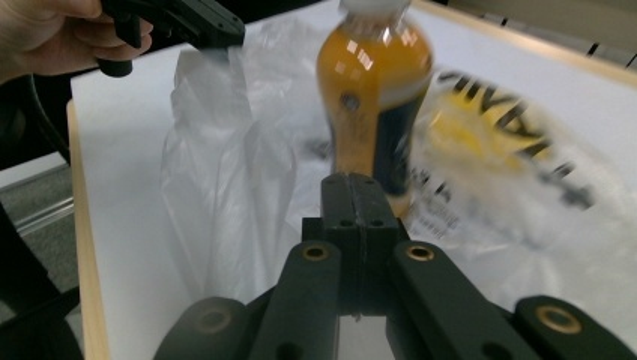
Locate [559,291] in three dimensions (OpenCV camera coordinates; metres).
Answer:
(0.145, 0.067, 0.194)

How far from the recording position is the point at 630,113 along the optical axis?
0.949 feet

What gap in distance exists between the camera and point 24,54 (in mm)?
231

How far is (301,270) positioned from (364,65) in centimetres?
10.8

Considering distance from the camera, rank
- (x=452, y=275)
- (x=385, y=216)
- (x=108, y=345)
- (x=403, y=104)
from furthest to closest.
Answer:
(x=108, y=345) → (x=403, y=104) → (x=385, y=216) → (x=452, y=275)

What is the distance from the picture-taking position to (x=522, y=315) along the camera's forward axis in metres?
0.054

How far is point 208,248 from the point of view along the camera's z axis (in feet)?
0.785

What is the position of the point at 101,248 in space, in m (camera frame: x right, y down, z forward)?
(-0.170, 0.054, 0.254)

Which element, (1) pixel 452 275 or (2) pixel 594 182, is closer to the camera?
(1) pixel 452 275

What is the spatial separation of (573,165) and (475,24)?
0.264m

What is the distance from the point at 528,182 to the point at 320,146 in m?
0.169

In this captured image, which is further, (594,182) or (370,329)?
(594,182)

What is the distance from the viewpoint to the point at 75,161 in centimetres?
33.2

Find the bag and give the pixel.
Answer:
(218,173)

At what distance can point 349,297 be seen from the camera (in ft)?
0.255

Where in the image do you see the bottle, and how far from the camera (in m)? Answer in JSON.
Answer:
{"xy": [373, 98], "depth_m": 0.152}

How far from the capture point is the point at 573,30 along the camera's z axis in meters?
1.211

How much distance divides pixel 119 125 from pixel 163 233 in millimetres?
181

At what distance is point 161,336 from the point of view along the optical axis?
0.204m
